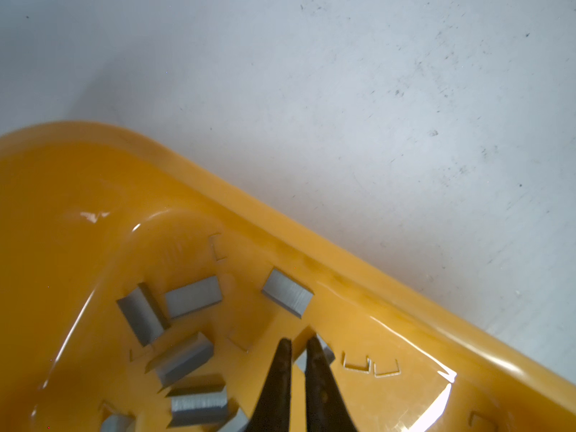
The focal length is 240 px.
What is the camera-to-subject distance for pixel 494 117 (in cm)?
12.7

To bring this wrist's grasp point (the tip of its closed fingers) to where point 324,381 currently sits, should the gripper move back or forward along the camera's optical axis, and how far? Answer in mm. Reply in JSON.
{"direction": "back", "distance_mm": 24}

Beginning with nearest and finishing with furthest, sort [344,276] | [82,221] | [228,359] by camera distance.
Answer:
[344,276] → [82,221] → [228,359]

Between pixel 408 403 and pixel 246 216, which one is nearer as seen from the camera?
pixel 246 216

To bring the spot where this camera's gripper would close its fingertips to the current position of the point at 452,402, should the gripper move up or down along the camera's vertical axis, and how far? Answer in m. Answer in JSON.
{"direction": "down", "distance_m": 0.034}

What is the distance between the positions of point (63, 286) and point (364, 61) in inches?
7.10

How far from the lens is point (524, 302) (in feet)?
0.394

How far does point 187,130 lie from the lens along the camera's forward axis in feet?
0.444

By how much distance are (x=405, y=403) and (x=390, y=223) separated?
0.081 metres

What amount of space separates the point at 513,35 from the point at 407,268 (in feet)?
0.451

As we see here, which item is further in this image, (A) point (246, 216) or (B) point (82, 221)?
(B) point (82, 221)

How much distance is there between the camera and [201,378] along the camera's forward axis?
0.121 metres

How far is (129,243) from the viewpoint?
0.406ft

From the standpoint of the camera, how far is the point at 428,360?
11.7 cm

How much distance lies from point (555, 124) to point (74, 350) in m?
0.271

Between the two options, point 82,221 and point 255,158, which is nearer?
point 82,221

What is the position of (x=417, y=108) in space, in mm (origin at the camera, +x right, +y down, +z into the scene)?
(71, -55, 130)

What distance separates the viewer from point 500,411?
0.365ft

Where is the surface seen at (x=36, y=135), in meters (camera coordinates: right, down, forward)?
(-0.067, -0.020, 0.067)

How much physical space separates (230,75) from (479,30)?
14.3cm

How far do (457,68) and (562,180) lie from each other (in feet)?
0.260

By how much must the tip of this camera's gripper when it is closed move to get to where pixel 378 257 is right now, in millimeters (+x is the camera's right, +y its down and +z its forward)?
(44, -29, 30)

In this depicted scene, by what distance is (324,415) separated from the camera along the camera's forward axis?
6.1 cm

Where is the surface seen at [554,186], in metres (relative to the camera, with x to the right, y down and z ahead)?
(0.142, -0.015, 0.123)

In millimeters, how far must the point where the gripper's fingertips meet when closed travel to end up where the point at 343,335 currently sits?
36

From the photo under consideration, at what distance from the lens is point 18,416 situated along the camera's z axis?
11.5cm

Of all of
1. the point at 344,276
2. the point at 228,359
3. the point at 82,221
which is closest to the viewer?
the point at 344,276
